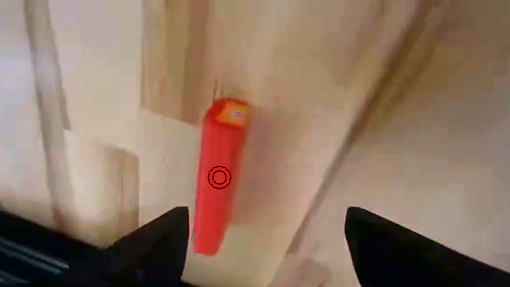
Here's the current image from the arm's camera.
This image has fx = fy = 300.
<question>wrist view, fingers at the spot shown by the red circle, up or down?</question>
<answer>up</answer>
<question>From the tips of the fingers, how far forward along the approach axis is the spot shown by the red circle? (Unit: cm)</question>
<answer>1.6 cm</answer>
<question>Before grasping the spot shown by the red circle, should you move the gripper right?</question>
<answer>no</answer>
